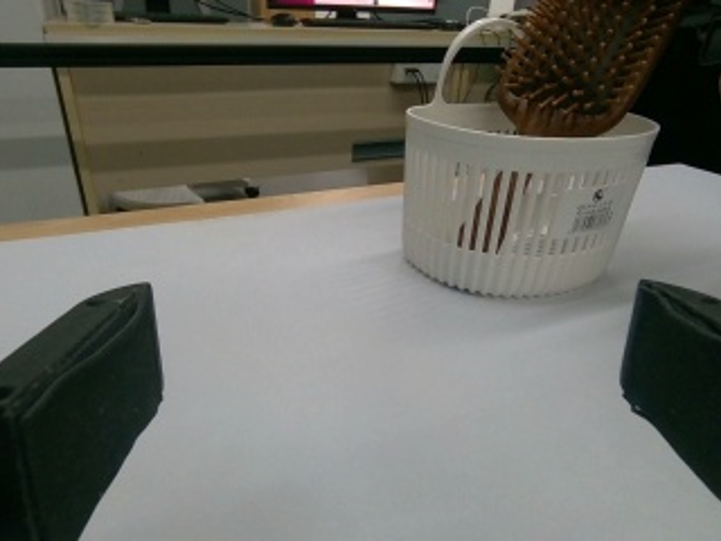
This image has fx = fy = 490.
[request] What is the true 3D distance from the point at (x=663, y=447) to the point at (x=641, y=364)?
[reply] The distance is about 14.7 cm.
[request] Depth to the point at (x=399, y=422), please.
[reply] The point at (x=399, y=422) sits about 21.1 cm away.
[request] Who is nearer to the camera, the point at (x=663, y=447) or the point at (x=226, y=294)?
[reply] The closer one is the point at (x=663, y=447).
[request] Which is nearer to the camera, would you say: the point at (x=641, y=364) or the point at (x=474, y=318)?
[reply] The point at (x=641, y=364) is the nearer one.
